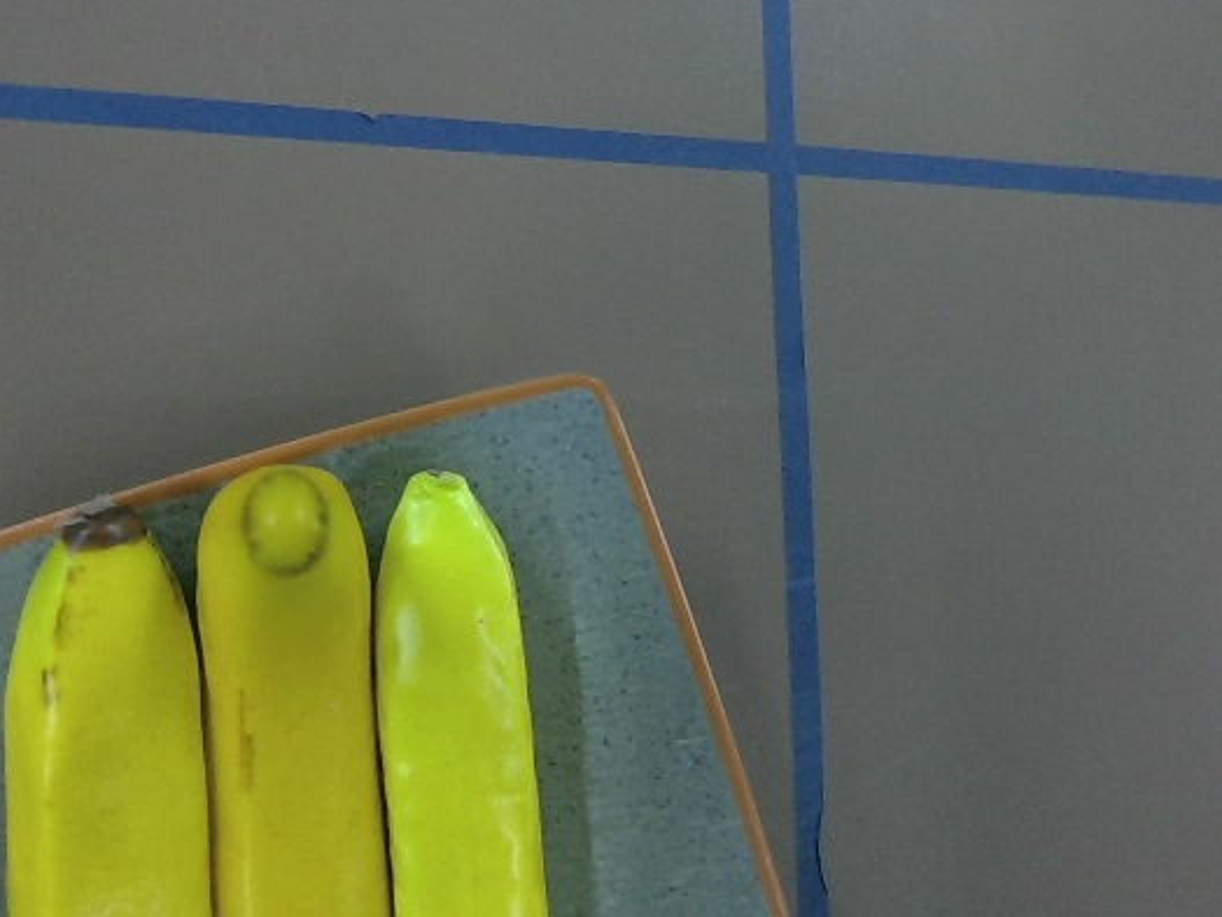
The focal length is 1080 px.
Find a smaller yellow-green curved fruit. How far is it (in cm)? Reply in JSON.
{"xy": [283, 561], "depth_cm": 23.0}
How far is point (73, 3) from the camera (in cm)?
30.9
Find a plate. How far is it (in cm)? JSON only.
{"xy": [647, 799], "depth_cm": 26.9}
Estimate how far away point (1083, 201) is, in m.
0.387
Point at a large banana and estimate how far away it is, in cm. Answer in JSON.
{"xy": [106, 782], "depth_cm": 21.7}
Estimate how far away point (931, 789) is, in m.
0.343
